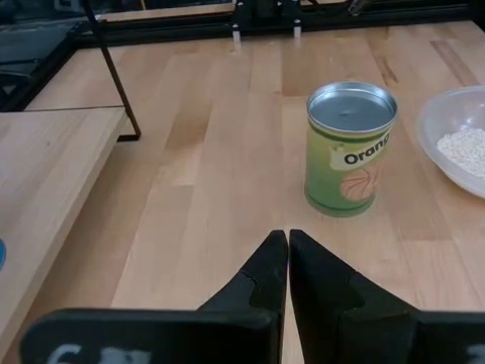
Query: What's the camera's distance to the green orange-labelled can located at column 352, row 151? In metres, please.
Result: ~0.242m
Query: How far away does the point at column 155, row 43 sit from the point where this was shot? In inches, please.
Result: ~24.2in
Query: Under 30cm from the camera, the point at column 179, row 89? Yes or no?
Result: no
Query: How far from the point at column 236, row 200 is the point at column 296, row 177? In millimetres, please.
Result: ~67mm
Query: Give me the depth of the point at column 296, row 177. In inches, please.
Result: ~13.3in
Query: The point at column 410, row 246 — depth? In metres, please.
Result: ~0.268m
